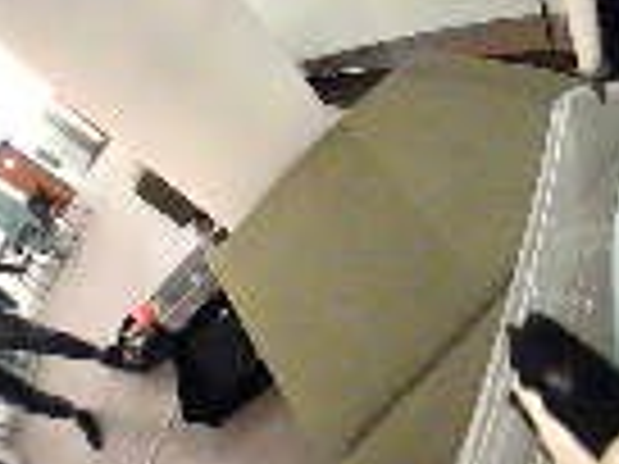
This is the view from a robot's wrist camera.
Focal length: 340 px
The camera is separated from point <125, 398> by 157.3 cm.
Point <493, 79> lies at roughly 61.3 cm from the camera.
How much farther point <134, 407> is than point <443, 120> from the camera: 85.6 cm.
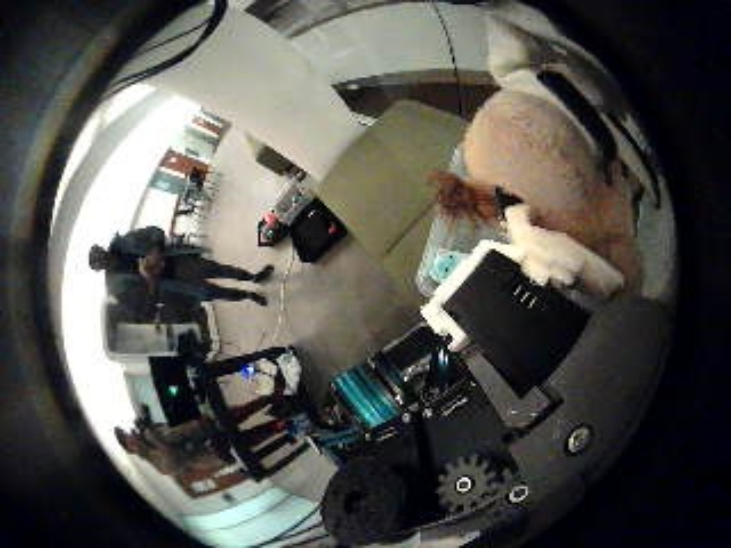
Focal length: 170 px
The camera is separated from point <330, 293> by 134.7 cm.
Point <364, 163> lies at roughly 75.5 cm from the camera.
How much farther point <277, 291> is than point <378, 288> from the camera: 47.7 cm.
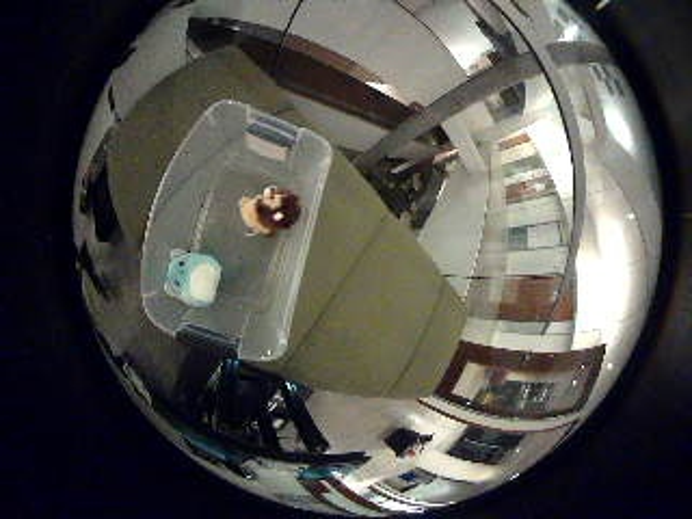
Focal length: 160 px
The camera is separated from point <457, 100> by 314.2 cm.
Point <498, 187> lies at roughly 353.9 cm from the camera.
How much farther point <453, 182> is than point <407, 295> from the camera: 446.3 cm.
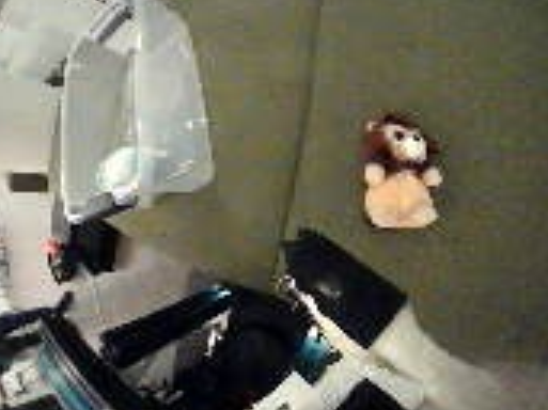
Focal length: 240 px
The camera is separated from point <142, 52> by 28.4 cm.
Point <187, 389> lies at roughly 47.8 cm from the camera.
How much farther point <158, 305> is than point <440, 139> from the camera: 83.7 cm.
